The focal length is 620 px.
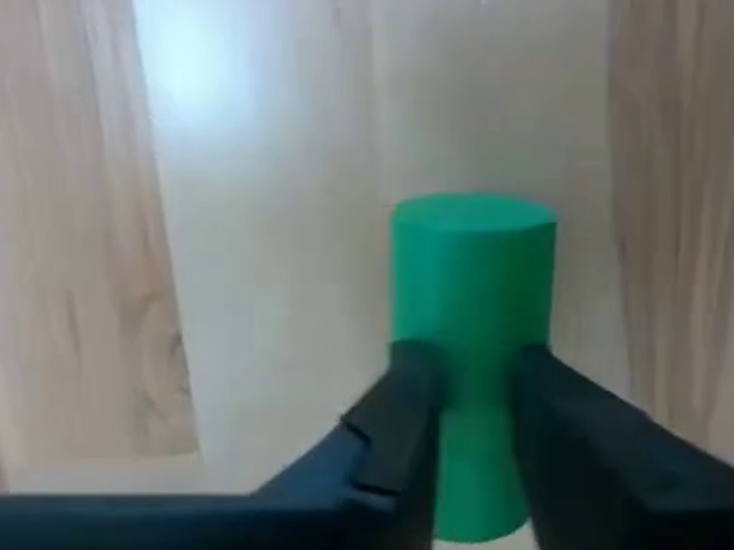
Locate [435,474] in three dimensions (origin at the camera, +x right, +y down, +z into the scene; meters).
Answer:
(0.010, 0.027, 0.084)

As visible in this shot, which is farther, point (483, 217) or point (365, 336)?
point (365, 336)

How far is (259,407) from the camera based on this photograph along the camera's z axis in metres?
0.135

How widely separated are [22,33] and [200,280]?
53 mm

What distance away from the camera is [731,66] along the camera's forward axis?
0.367 feet

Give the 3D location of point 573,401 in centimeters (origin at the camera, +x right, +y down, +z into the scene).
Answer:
(2.7, 1.6, 7.8)

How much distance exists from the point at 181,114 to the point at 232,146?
0.035 feet

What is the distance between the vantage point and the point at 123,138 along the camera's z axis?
117 mm

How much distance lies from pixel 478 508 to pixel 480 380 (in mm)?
24

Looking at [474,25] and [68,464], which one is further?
[68,464]

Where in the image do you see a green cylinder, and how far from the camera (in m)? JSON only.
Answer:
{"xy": [470, 271], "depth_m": 0.096}

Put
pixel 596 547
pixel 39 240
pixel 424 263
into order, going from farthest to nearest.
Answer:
1. pixel 39 240
2. pixel 424 263
3. pixel 596 547

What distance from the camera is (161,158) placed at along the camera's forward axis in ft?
0.388

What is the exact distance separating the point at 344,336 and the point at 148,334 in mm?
40

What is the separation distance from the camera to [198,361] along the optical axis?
132mm

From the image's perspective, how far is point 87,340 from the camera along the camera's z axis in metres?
0.130

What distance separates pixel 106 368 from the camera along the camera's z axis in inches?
5.22

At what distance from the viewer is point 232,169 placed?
0.390 ft
